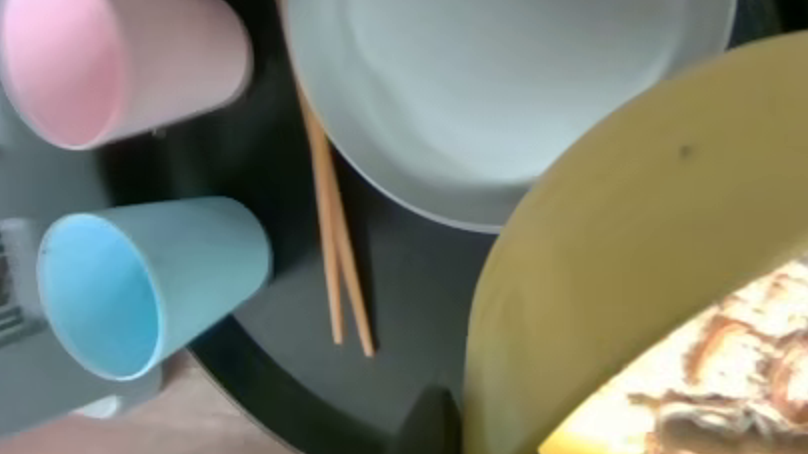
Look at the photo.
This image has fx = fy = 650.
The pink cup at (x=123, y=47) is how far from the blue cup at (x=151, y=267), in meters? 0.089 meters
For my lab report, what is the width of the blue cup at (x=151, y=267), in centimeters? 6.8 centimeters
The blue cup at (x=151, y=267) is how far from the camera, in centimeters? 26.6 centimeters
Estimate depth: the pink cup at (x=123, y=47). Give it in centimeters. 24.5 centimeters
